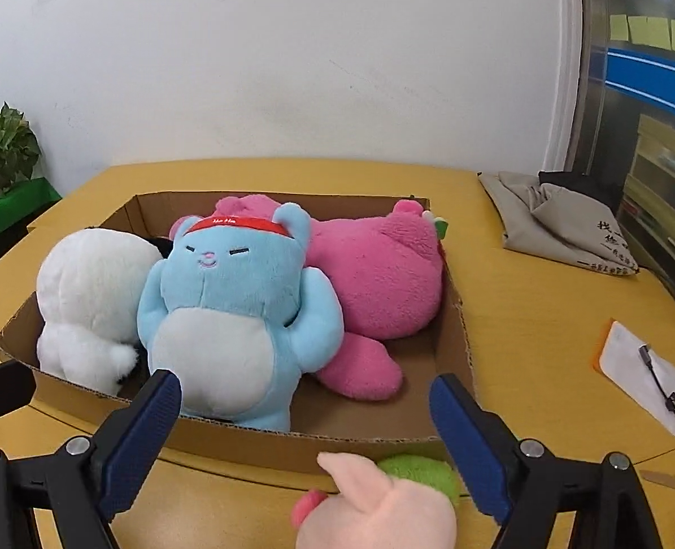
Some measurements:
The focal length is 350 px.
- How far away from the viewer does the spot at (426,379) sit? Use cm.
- The camera is 32.2 centimeters from the spot at (426,379).
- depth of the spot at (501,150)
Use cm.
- It's 81.8 centimeters away.
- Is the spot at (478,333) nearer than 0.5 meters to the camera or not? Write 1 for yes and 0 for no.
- 1
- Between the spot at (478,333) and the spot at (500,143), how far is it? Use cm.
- Around 65.0 centimeters.
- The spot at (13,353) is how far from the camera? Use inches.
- It's 9.4 inches away.
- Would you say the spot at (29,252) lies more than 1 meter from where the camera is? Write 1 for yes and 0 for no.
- 0
